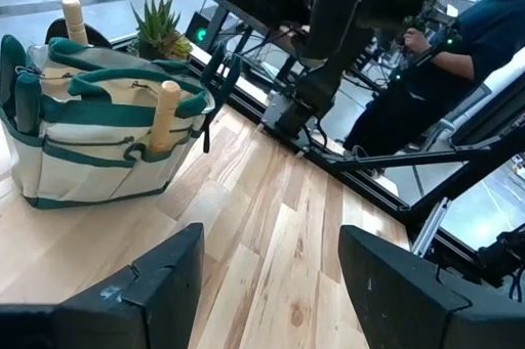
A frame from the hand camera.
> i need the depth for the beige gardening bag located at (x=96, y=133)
Looks like 0.295 metres.
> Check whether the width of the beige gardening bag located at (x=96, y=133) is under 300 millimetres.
Yep.
